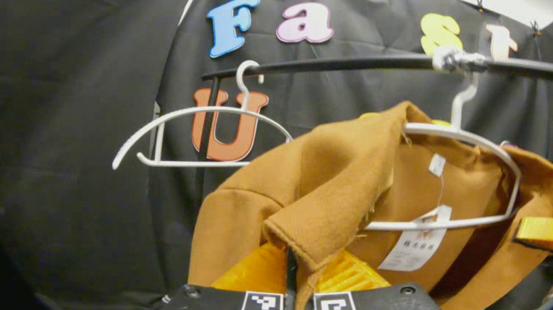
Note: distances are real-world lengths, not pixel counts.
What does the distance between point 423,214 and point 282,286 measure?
142mm

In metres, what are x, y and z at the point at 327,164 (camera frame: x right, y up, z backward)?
(0.033, -0.007, -0.148)

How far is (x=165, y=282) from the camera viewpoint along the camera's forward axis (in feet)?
2.969

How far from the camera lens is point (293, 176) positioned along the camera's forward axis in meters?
0.158

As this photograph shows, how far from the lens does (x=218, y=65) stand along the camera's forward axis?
2.646ft

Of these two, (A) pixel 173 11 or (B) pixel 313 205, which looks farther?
(A) pixel 173 11

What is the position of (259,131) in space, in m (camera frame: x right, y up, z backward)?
(-0.059, 0.092, -0.792)

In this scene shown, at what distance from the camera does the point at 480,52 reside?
21.41 inches

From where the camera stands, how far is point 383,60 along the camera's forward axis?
0.617ft

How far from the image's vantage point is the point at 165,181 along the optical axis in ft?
2.903

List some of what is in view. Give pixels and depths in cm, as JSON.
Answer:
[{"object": "white paper tag", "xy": [418, 242], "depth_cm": 16.1}, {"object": "brown jacket", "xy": [339, 191], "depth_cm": 11.8}, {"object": "black rail", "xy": [360, 63], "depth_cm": 20.5}]

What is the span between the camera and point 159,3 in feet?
2.154

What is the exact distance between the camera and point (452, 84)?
0.599 meters

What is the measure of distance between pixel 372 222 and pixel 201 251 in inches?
5.25

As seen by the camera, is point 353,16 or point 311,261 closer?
point 311,261

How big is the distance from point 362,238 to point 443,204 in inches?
3.16

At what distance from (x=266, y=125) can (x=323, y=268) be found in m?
0.711

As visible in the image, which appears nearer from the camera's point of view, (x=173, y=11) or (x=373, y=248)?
(x=373, y=248)
